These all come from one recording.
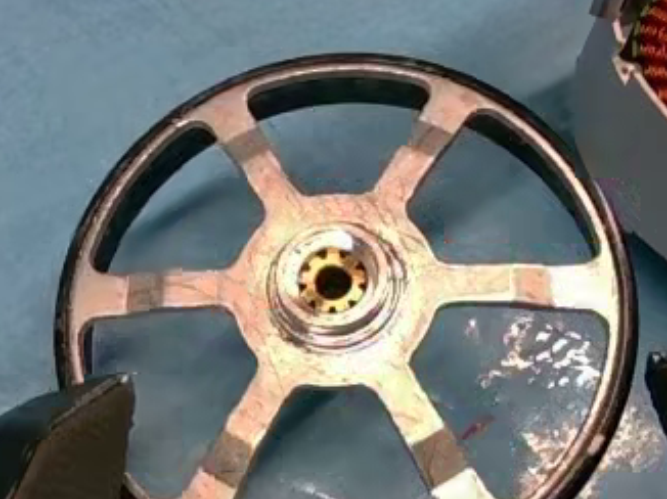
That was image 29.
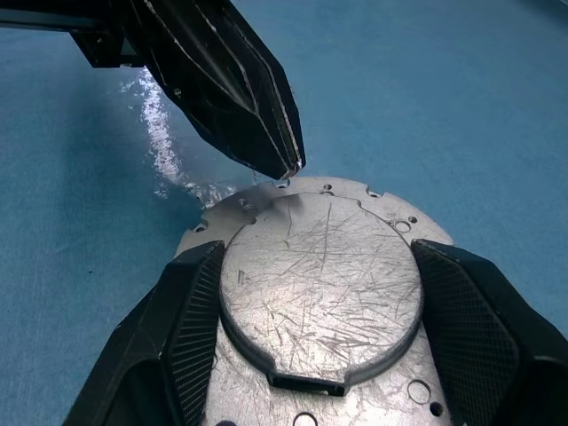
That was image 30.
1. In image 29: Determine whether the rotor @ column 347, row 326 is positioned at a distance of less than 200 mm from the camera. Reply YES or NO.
YES.
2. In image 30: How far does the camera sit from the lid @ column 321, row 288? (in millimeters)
About 91 mm.
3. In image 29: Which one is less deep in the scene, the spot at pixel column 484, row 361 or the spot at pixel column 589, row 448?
The spot at pixel column 589, row 448.
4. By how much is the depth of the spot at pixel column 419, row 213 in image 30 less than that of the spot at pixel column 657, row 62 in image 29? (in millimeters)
39 mm.
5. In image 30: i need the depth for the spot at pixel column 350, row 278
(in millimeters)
About 94 mm.
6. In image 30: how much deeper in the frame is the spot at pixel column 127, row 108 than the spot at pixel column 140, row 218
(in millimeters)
About 53 mm.
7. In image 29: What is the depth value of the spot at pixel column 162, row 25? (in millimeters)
About 179 mm.
